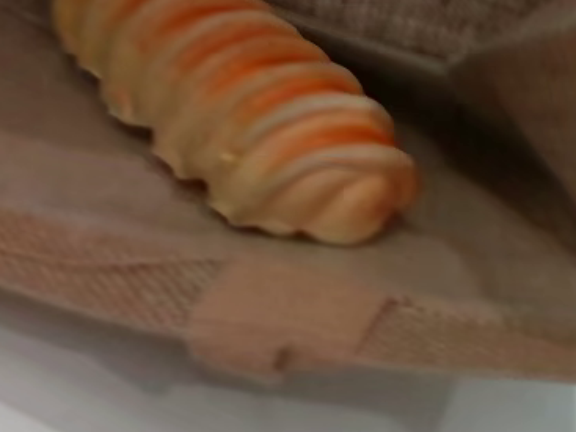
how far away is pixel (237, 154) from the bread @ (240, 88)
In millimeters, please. Roughly 18 millimeters
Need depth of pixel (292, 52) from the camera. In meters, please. Roughly 0.254 meters
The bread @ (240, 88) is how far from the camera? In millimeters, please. Roughly 243 millimeters
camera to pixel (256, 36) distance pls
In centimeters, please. Roughly 25.5 centimeters
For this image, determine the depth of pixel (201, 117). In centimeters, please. Roughly 24.5 centimeters
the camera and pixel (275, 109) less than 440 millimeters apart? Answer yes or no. Yes
